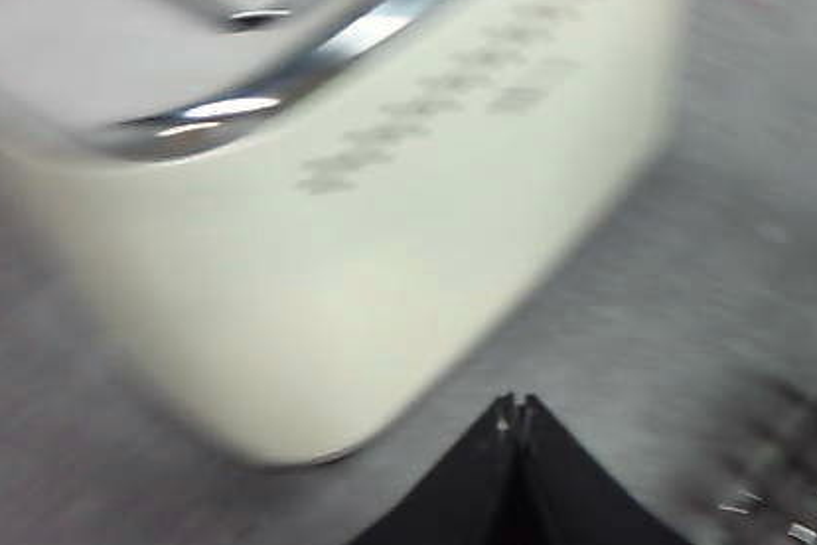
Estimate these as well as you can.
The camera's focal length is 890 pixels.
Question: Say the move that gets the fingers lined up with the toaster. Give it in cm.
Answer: 5 centimetres to the left and 4 centimetres up

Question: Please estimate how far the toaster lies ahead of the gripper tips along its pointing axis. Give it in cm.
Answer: 11 centimetres

